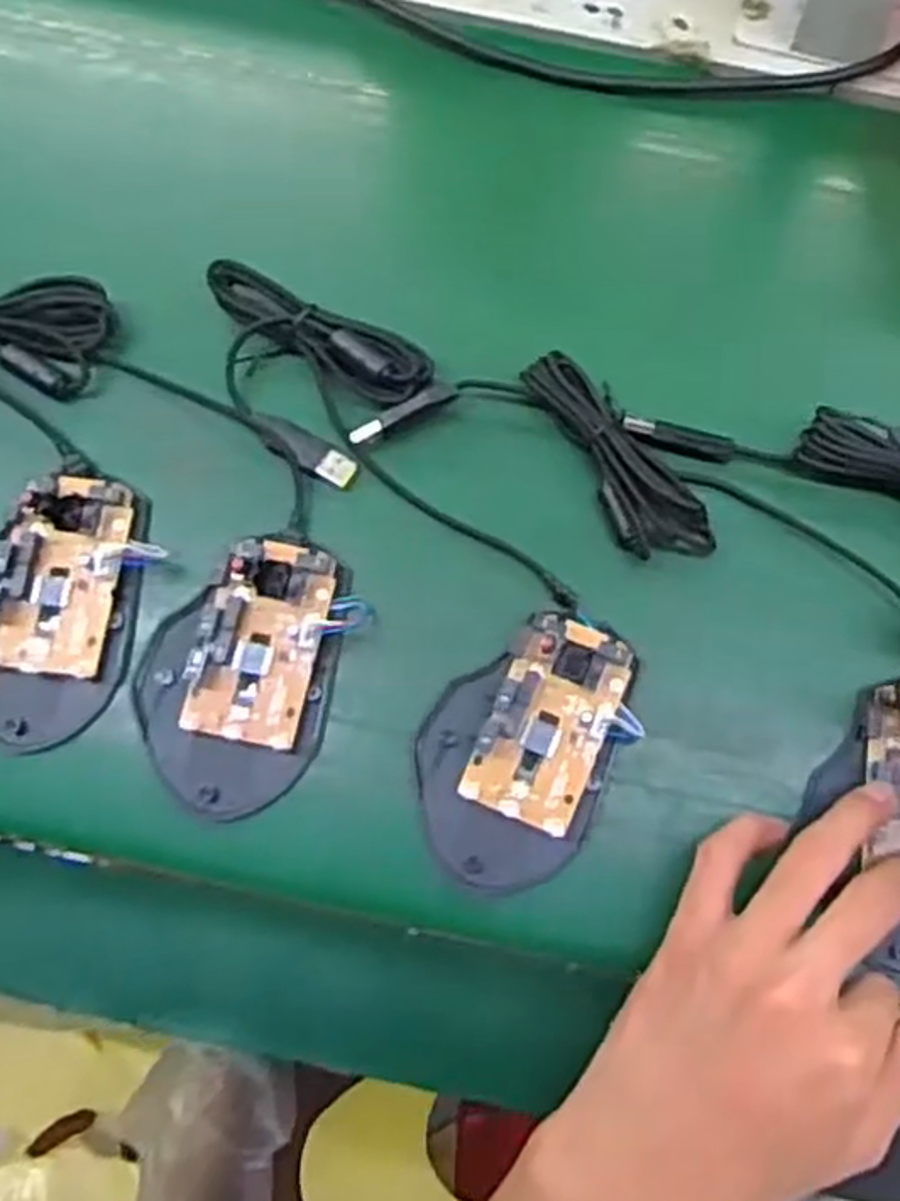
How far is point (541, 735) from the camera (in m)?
0.41
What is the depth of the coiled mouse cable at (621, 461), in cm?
44.3
